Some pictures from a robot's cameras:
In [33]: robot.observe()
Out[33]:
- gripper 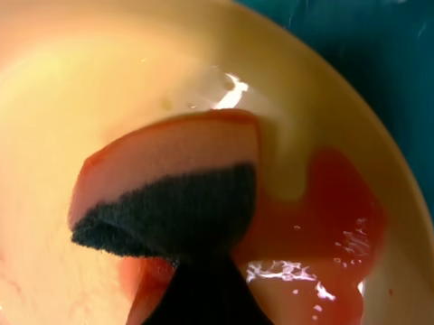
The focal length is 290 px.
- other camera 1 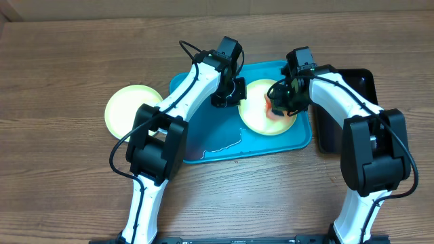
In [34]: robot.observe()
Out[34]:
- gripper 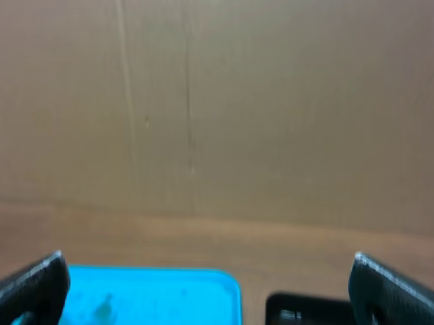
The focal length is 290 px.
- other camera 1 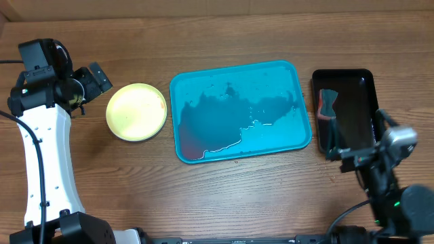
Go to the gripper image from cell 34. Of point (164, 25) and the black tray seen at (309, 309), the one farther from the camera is point (164, 25).
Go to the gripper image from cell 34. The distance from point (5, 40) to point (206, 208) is 61.3 cm.
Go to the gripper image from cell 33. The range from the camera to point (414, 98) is 8.0 cm.
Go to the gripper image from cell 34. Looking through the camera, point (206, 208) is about 71.8 cm away.
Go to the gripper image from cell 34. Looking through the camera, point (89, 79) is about 65.3 cm away.
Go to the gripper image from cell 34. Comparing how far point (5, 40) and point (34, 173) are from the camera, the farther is point (34, 173).
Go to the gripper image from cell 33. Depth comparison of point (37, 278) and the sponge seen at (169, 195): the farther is point (37, 278).
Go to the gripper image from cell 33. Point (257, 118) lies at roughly 9.0 cm from the camera.
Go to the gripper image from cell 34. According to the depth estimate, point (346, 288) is 50.4 cm from the camera.
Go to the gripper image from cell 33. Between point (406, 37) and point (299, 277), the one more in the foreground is point (406, 37).
